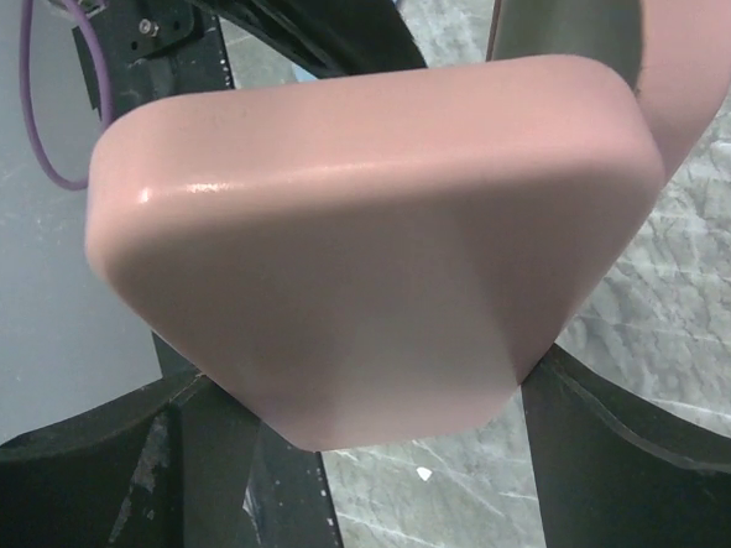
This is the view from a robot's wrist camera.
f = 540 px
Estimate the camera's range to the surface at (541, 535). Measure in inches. 13 in, roughly.
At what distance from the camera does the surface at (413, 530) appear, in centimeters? It's about 35 cm away.
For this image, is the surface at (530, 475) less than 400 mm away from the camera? yes
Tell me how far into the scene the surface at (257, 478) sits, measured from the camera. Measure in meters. The surface at (257, 478) sits about 0.40 m away.
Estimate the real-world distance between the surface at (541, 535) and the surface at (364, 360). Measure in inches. Around 11 in, point to point.
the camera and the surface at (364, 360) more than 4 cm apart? yes
